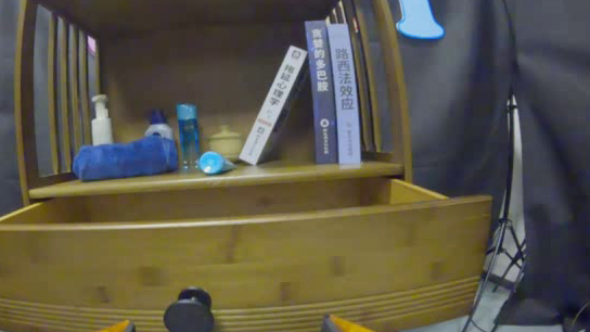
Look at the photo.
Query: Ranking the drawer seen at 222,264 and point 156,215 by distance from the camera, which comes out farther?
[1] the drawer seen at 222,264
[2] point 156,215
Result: 2
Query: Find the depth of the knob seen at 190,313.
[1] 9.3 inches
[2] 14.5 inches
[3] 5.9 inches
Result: 1
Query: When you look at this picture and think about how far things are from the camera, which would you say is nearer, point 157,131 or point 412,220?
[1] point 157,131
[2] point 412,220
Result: 2
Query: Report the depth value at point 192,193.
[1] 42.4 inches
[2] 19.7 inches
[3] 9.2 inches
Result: 2
